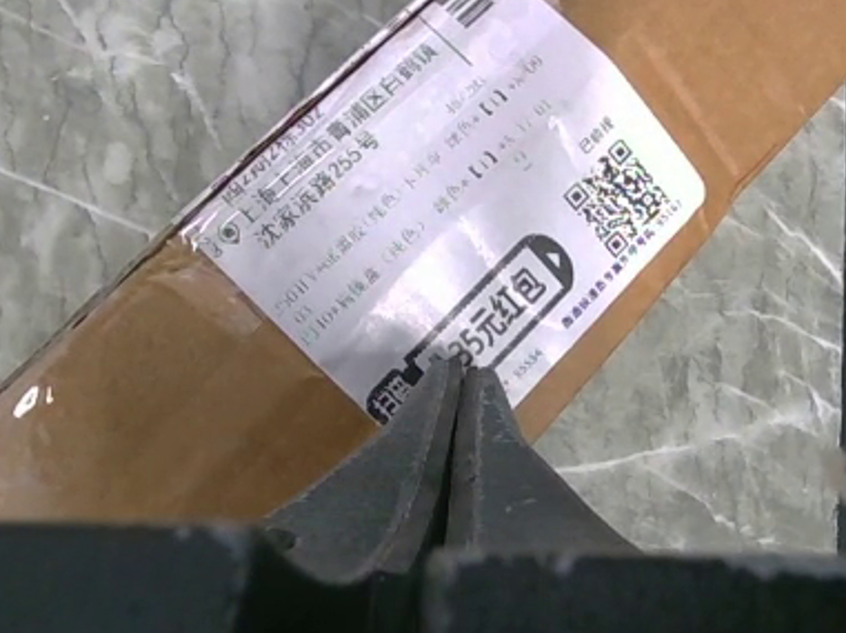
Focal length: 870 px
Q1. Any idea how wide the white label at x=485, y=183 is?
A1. Looks like 3.0 inches.

